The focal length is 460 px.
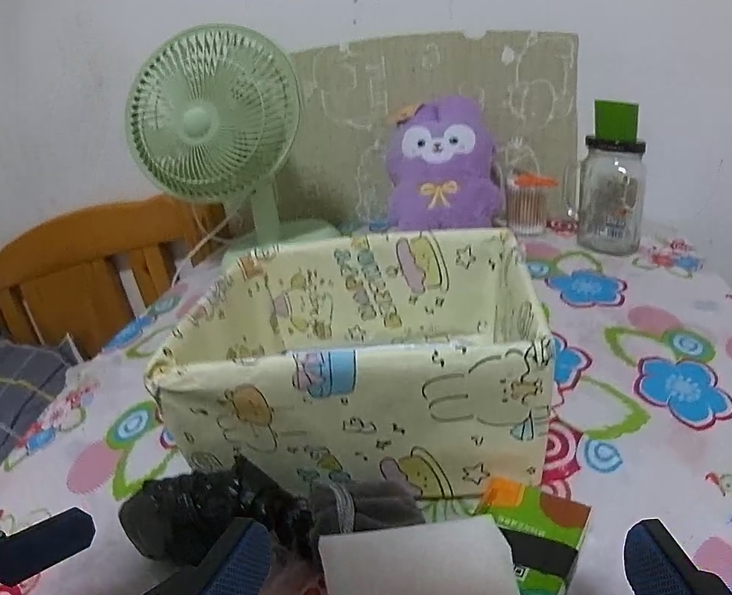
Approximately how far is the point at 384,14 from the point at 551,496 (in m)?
0.636

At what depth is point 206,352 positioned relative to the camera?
267 mm

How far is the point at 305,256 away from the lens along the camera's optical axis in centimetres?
33.3

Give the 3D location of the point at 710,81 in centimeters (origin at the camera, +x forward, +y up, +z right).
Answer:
(47.3, 34.9, 46.0)

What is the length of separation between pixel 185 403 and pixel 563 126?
1.937ft

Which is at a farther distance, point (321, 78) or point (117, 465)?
point (321, 78)

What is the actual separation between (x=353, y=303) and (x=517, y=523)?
205 millimetres

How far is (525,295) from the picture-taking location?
8.59 inches

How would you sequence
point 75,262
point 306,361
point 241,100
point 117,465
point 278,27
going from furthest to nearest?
point 75,262
point 278,27
point 241,100
point 117,465
point 306,361

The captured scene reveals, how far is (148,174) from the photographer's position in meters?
0.517

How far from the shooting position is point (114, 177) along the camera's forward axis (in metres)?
0.776

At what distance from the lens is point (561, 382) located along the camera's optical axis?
11.71 inches

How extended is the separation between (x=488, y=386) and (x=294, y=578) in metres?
0.133

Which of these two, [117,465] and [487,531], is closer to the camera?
[487,531]

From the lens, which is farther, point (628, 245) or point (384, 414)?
point (628, 245)

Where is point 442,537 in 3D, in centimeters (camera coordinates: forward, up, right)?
(15.2, -8.8, 2.7)

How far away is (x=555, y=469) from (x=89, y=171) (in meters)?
0.943

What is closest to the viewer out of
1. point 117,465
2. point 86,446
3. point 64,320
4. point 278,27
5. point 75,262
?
point 117,465

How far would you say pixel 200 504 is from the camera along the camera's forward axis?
0.199 m

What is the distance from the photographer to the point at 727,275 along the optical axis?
0.577 metres

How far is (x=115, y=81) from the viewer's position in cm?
69.2

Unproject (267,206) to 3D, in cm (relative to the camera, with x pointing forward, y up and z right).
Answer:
(61.2, 12.6, -13.5)

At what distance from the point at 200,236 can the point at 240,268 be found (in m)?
0.476
